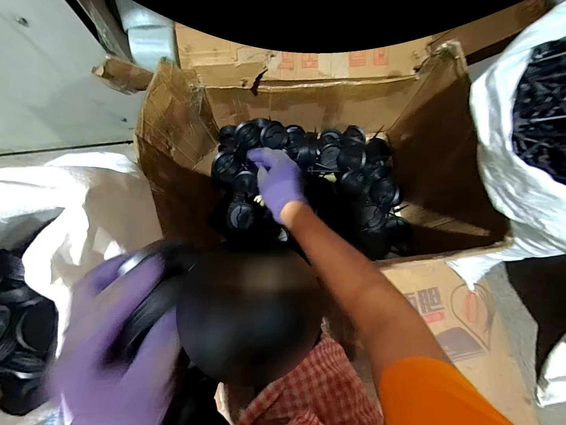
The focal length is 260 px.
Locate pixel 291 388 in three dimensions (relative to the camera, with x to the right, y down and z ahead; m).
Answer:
(0.012, 0.237, 0.345)

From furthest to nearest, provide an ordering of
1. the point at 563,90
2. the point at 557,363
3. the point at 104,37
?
the point at 557,363
the point at 104,37
the point at 563,90

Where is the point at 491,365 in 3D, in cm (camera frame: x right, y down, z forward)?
(57.1, 41.7, 69.8)

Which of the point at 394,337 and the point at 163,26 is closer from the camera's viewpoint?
the point at 394,337

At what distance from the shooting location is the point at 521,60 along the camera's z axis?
307 mm

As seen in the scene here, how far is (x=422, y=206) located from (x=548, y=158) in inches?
13.79

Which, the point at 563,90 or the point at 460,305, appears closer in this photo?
the point at 563,90

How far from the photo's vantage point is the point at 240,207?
0.679 meters

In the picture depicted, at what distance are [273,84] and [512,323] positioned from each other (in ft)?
3.011

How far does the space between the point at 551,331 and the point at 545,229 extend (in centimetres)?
62.0

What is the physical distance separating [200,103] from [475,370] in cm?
99.8

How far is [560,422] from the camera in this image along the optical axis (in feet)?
2.122

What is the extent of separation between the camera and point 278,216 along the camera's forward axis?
0.380 metres

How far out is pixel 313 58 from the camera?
56.4 cm

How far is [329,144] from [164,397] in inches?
25.66

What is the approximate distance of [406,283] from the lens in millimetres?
719

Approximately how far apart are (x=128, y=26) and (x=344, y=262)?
599mm

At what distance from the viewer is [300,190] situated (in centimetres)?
39.0

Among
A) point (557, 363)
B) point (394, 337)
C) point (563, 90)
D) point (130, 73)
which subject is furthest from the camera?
point (557, 363)

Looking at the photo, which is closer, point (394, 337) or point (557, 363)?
point (394, 337)

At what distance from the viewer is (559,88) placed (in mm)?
339

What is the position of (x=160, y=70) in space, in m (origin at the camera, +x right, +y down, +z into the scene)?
(-0.243, -0.281, 0.506)

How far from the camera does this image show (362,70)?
0.580 m
